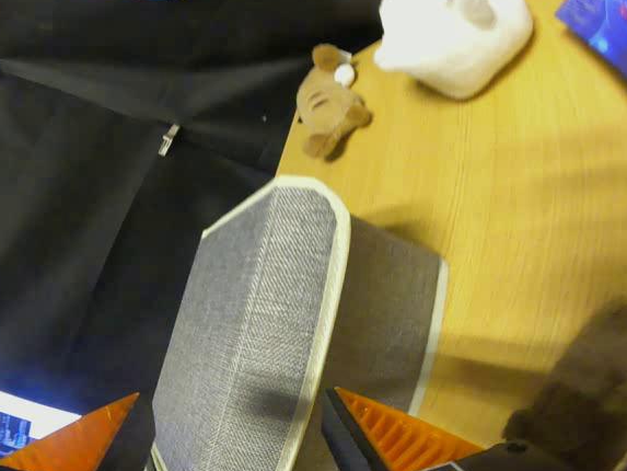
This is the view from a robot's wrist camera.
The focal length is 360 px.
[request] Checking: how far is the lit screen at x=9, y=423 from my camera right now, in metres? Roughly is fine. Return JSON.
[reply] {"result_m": 0.62}
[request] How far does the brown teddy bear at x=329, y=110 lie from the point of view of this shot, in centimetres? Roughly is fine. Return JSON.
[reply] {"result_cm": 50}
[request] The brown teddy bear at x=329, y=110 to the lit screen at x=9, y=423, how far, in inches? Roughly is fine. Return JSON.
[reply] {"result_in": 49}
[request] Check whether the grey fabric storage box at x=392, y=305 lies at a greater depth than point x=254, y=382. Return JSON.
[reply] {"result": true}
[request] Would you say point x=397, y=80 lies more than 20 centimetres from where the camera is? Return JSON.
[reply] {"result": true}
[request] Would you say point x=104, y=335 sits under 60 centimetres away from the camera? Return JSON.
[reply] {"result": false}
